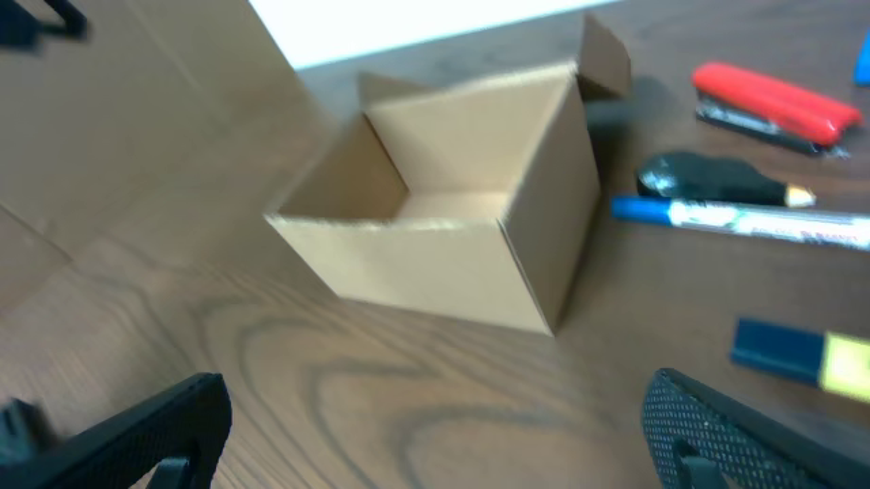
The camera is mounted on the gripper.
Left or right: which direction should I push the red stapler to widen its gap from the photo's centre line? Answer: Right
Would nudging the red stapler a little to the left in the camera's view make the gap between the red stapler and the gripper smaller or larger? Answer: Smaller
